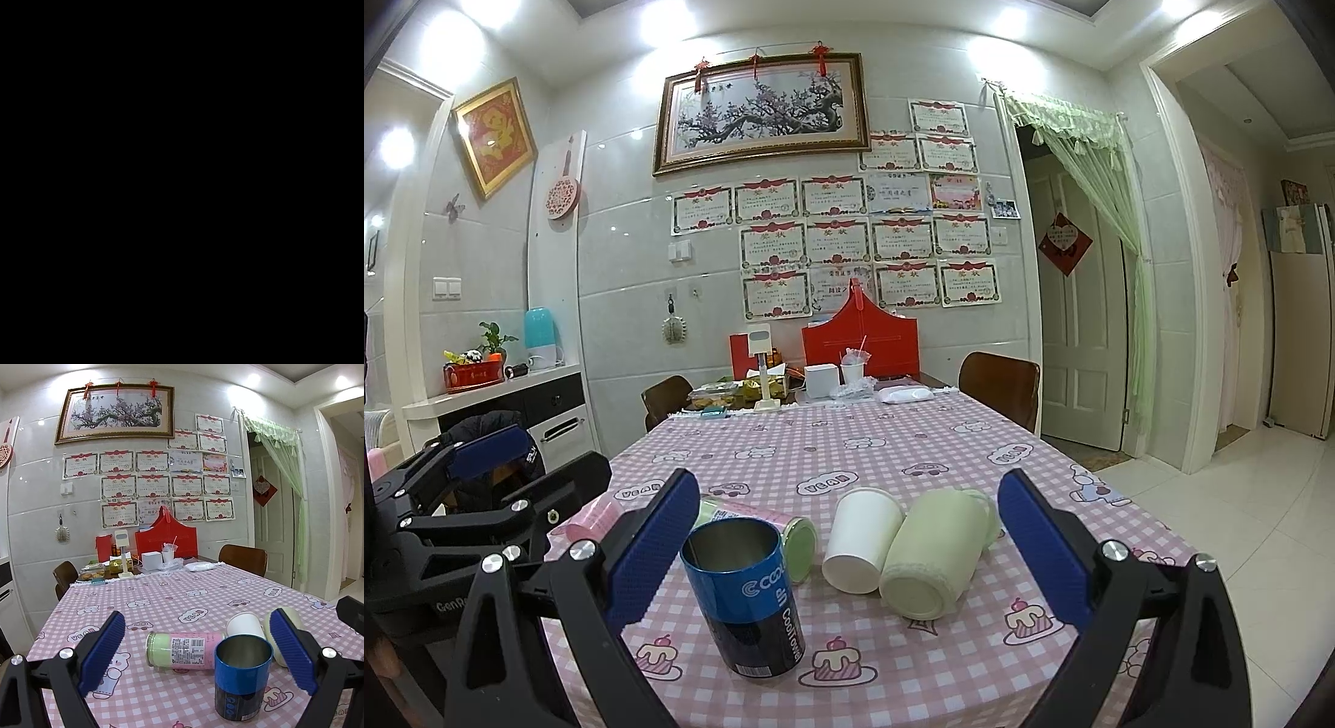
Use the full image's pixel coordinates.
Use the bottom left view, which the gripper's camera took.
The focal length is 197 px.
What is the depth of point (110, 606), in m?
0.584
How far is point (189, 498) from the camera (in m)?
1.511
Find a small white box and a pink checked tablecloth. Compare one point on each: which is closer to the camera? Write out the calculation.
Small white box: pixel (151, 562), depth ≈ 106.2 cm
Pink checked tablecloth: pixel (195, 600), depth ≈ 62.7 cm
Compare the depths: 62.7 < 106.2
Closer: pink checked tablecloth
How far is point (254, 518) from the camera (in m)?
2.553
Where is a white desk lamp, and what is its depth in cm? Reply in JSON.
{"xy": [122, 552], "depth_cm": 90.1}
